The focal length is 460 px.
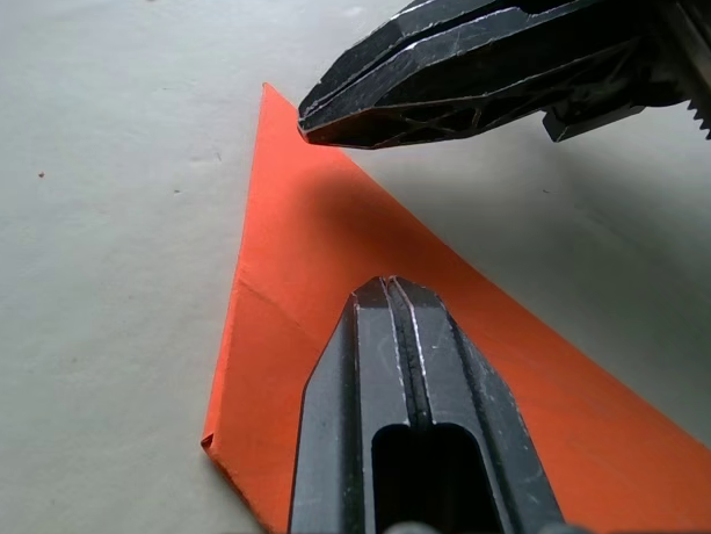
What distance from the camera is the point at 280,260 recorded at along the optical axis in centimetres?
10.8

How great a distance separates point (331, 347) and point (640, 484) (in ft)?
0.23

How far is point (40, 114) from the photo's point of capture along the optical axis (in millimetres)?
117

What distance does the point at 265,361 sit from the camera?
0.09 m

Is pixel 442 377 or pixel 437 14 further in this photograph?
pixel 437 14

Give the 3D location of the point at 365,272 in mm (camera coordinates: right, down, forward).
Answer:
(2, 1, 109)

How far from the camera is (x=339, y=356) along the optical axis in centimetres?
7.0

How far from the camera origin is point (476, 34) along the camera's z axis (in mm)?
90

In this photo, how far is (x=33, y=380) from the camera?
0.08m

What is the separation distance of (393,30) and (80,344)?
3.56 inches

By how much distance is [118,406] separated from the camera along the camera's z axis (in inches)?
3.34

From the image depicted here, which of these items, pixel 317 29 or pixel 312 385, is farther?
pixel 317 29

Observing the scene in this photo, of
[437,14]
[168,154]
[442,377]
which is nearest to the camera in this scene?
[442,377]

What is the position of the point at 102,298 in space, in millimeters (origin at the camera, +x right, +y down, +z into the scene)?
(-53, 7, 95)

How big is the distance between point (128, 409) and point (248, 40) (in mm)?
120

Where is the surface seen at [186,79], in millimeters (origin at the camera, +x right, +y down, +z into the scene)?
(-50, -56, 134)

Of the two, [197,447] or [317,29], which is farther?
[317,29]

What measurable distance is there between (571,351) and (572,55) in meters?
0.07

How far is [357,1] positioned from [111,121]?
0.346 feet

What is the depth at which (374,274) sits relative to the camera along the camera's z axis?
0.11 m

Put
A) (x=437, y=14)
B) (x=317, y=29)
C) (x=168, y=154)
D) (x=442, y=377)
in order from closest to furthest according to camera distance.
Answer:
1. (x=442, y=377)
2. (x=437, y=14)
3. (x=168, y=154)
4. (x=317, y=29)

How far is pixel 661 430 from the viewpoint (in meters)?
0.10

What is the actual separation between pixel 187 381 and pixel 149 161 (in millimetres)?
59
